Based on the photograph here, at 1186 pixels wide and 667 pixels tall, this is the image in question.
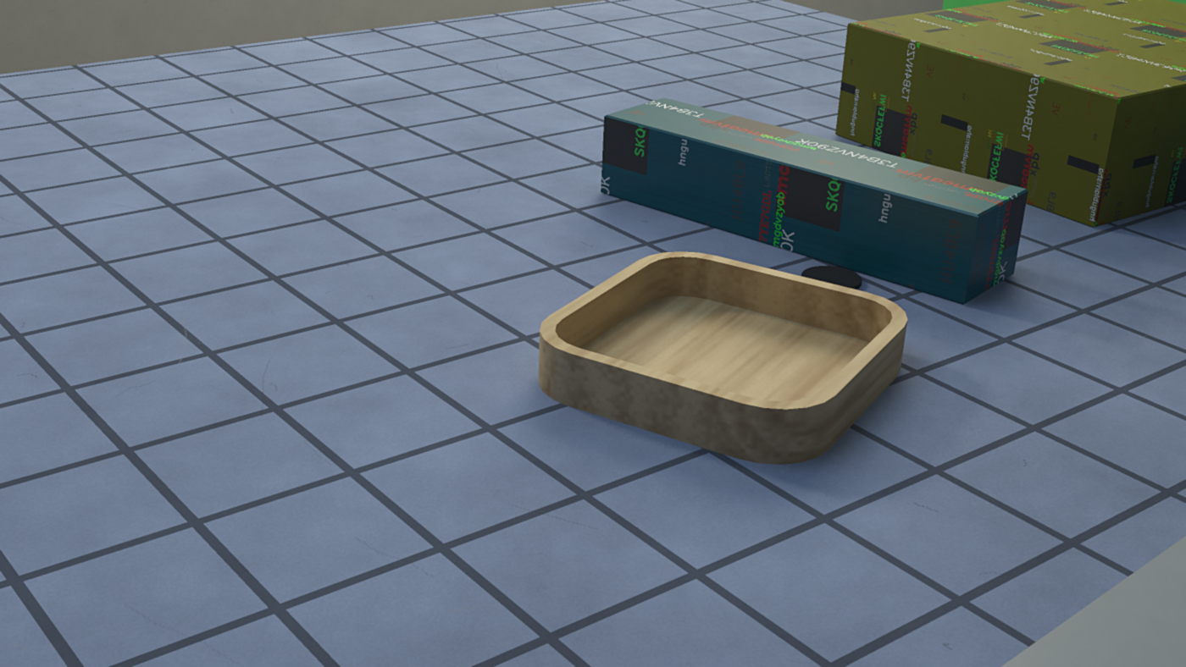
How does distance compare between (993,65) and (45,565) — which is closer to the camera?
(45,565)

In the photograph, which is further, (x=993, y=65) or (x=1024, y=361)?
(x=993, y=65)

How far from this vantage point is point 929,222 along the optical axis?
1.861 ft

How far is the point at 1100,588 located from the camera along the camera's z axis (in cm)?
39.3

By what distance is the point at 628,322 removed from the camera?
534 millimetres

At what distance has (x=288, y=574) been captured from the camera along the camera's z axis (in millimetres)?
384

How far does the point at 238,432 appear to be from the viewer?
45.3cm

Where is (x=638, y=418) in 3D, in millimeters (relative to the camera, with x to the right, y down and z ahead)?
(15, 27, 464)

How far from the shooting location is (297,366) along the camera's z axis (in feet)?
1.630

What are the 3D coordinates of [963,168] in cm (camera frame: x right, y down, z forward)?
(18.2, -8.1, 71.0)

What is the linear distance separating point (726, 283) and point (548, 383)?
10.1 centimetres

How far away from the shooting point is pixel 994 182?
591mm

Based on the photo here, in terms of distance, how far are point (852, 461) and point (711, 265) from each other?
12.5 centimetres

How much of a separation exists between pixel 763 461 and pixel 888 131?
0.345 metres

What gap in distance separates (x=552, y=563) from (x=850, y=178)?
25.9cm

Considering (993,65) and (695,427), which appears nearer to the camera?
(695,427)

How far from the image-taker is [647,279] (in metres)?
0.546

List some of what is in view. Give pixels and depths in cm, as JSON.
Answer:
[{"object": "box", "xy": [817, 196], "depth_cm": 59.8}]
